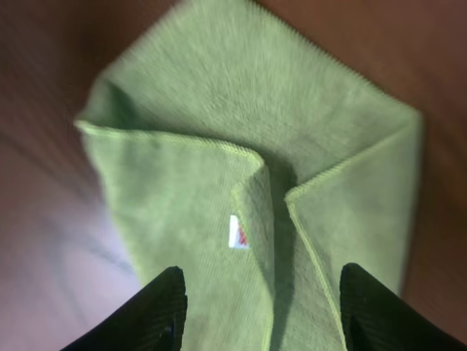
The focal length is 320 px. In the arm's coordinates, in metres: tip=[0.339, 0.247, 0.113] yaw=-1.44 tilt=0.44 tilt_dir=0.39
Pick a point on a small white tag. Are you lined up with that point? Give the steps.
Small white tag: at (238, 243)
Going straight down, the gripper lands at: (279, 224)
Error right in the picture ≈ -0.028 m
Error up in the picture ≈ -0.014 m
Picture right, in the arm's axes = (cos(yaw), sin(yaw)) = (cos(-1.44), sin(-1.44)) = (0.130, -0.991)
Picture up, in the arm's axes = (-sin(yaw), cos(yaw)) = (0.991, 0.130)
Move = error right × picture right + error up × picture up = -0.028 × (0.130, -0.991) + (-0.014) × (0.991, 0.130) = (-0.018, 0.026) m
Target = tip + move = (0.339, 0.247) + (-0.018, 0.026) = (0.321, 0.273) m
Length of the move = √((-0.018)² + 0.026²) = 0.032 m
Lined up (within 0.02 m)? 0.032 ≥ 0.02, so no
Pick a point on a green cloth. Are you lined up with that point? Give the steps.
Green cloth: at (234, 127)
Going straight down, the gripper lands at: (279, 224)
Error right in the picture ≈ -0.031 m
Error up in the picture ≈ 0.066 m
Picture right, in the arm's axes = (cos(yaw), sin(yaw)) = (cos(-1.44), sin(-1.44)) = (0.130, -0.991)
Picture up, in the arm's axes = (-sin(yaw), cos(yaw)) = (0.991, 0.130)
Move = error right × picture right + error up × picture up = -0.031 × (0.130, -0.991) + 0.066 × (0.991, 0.130) = (0.061, 0.039) m
Target = tip + move = (0.339, 0.247) + (0.061, 0.039) = (0.400, 0.286) m
Length of the move = √(0.061² + 0.039²) = 0.072 m
Lined up (within 0.02 m)? 0.072 ≥ 0.02, so no
